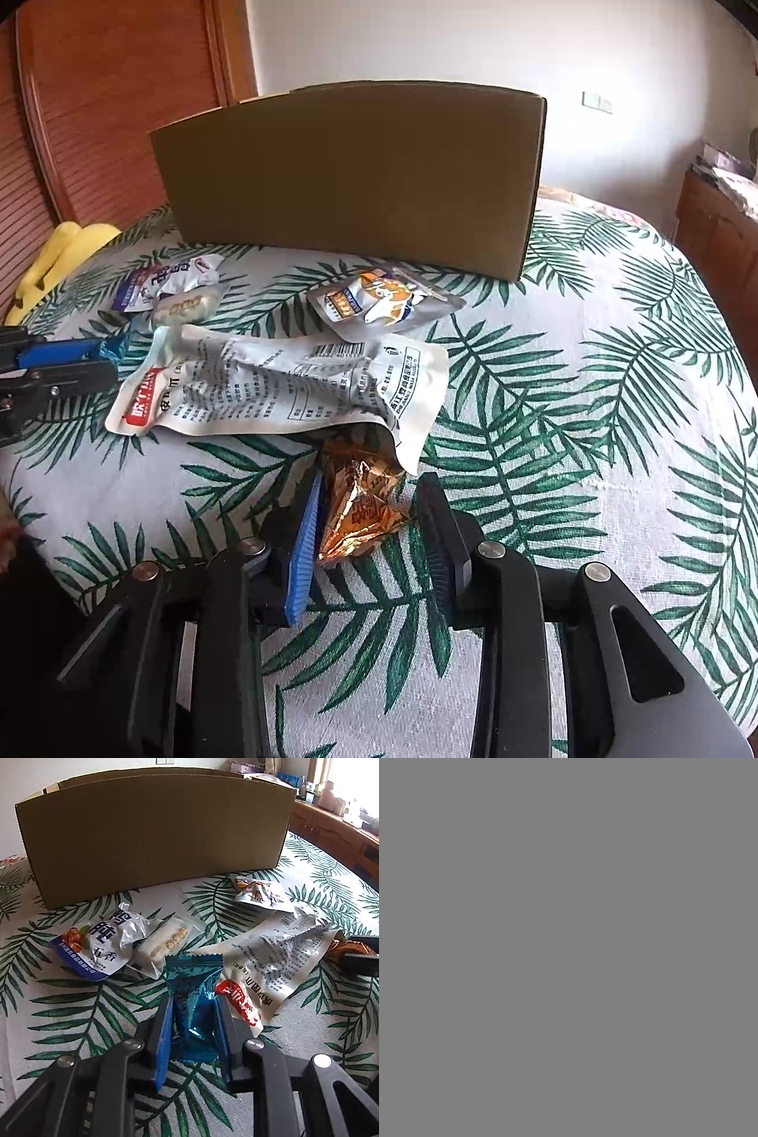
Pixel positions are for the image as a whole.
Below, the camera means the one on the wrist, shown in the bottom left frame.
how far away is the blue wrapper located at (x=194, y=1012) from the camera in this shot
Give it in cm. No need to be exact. 11 cm
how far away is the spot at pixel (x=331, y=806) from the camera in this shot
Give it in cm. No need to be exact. 112 cm
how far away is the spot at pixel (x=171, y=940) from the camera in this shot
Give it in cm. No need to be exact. 17 cm
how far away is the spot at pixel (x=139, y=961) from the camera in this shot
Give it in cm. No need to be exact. 16 cm
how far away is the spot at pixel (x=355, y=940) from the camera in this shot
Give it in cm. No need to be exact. 18 cm
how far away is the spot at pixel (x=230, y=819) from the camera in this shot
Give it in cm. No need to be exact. 21 cm
